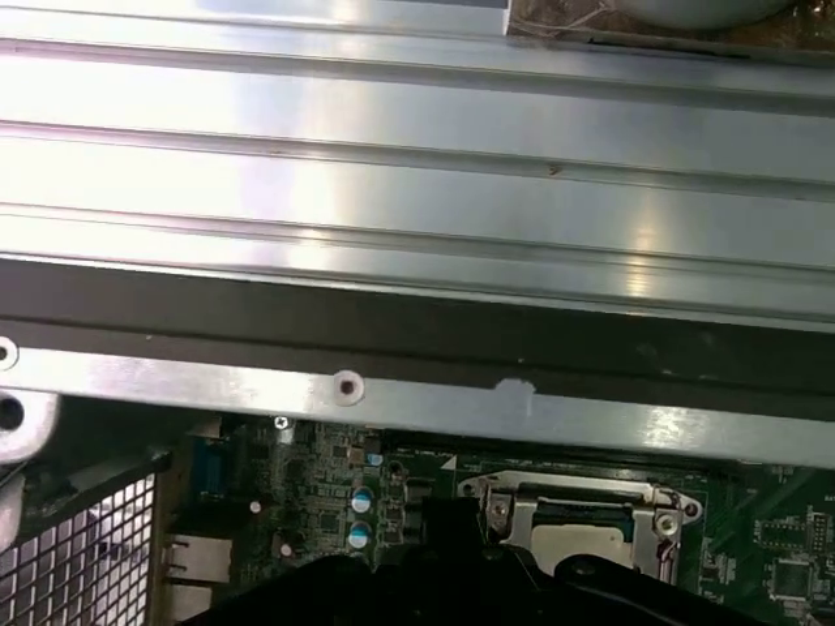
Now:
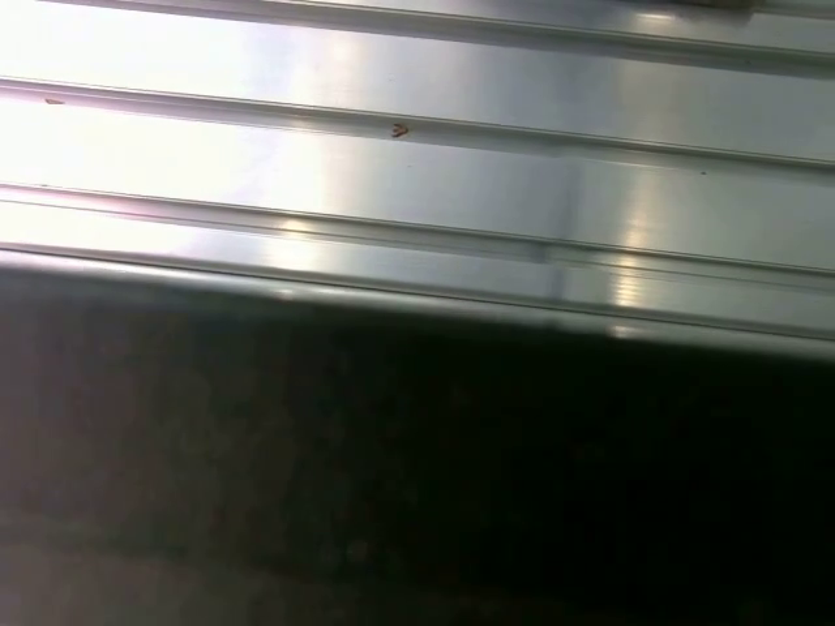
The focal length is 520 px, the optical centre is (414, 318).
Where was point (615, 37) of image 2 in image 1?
[713, 91]
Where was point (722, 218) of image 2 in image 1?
[800, 234]
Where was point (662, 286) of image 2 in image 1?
[753, 290]
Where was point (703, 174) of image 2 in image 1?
[785, 199]
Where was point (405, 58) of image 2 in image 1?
[544, 111]
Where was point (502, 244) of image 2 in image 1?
[626, 260]
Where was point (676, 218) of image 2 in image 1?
[763, 235]
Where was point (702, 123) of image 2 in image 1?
[784, 159]
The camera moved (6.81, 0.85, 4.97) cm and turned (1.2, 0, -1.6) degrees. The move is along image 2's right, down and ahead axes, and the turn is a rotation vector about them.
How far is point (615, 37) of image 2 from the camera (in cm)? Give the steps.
In image 1: (713, 91)
Lens distortion: small
Without the rotation = (713, 91) rotated by (-1.2, 0, 1.6) degrees = (716, 112)
Disparity in x = 716 − 615 = 101 px
Pixels from centre = 716 − 414 = 302 px
Depth = (focal length × move right − pixels from centre × move ahead) / disparity = (520 × 6.81 − 302 × 4.97) / 101 = (3541.2 − 1500.94) / 101 = 2040.26 / 101 = 20.2 cm
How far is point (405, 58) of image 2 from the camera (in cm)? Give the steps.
In image 1: (544, 111)
Lens distortion: small
Without the rotation = (544, 111) rotated by (-1.2, 0, 1.6) degrees = (548, 127)
Disparity in x = 548 − 405 = 143 px
Pixels from centre = 548 − 414 = 134 px
Depth = (focal length × move right − pixels from centre × move ahead) / disparity = (520 × 6.81 − 134 × 4.97) / 143 = (3541.2 − 665.98) / 143 = 2875.22 / 143 = 20.1 cm
